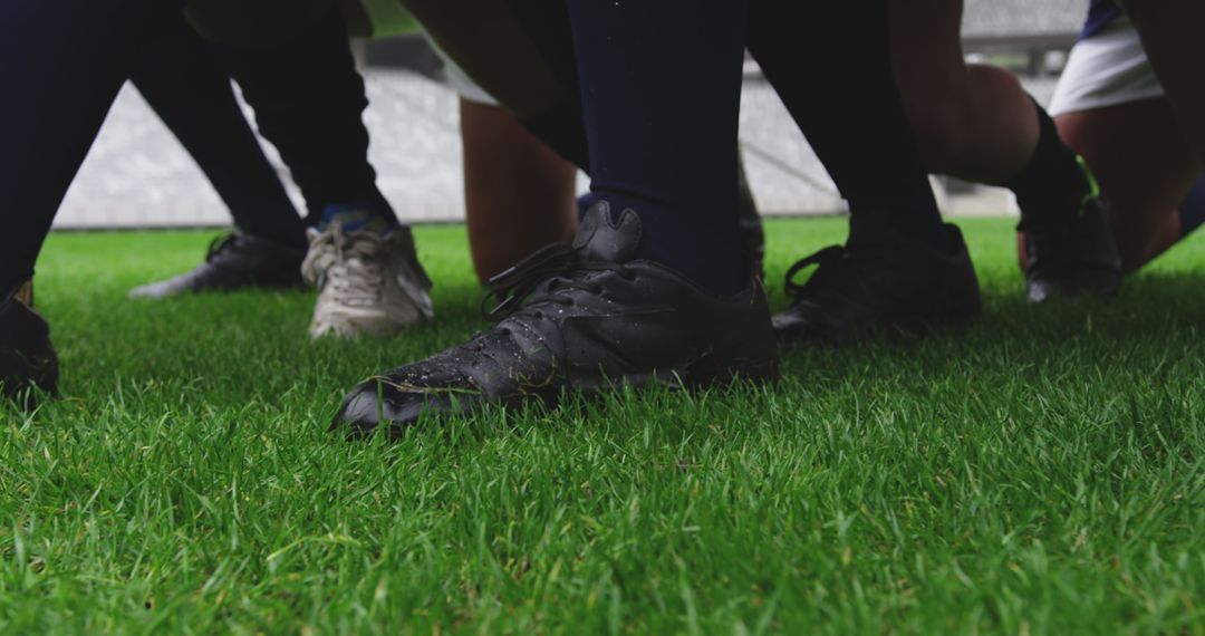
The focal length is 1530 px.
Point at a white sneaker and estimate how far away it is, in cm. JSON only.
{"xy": [365, 282], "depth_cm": 146.8}
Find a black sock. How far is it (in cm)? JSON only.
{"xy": [1050, 179], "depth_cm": 157.5}
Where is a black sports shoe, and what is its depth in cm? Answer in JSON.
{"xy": [581, 335], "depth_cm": 104.9}
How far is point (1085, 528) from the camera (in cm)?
84.5
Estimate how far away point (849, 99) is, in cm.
126.1
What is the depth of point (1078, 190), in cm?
158.7
